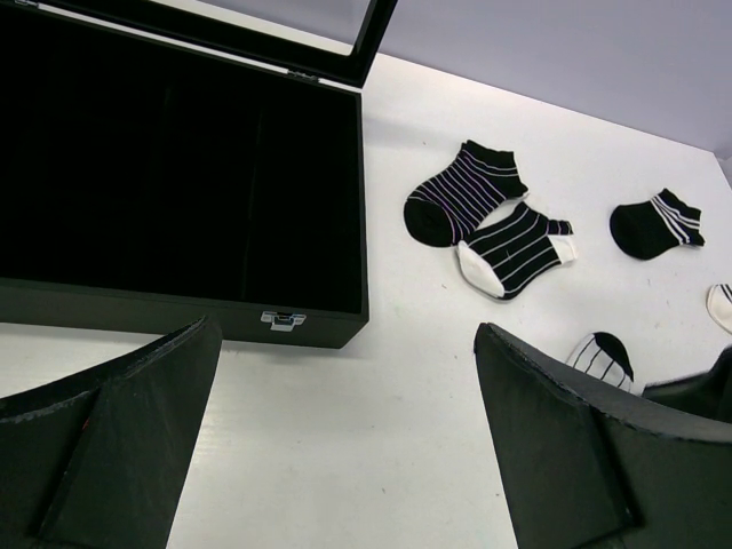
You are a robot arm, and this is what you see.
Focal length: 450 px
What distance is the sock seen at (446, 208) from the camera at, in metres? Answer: Approximately 0.510 m.
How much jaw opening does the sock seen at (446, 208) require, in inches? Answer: Approximately 3.1 in.
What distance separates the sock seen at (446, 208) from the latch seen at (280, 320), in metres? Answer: Approximately 0.263 m.
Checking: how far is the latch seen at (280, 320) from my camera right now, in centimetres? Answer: Approximately 32.8 cm.
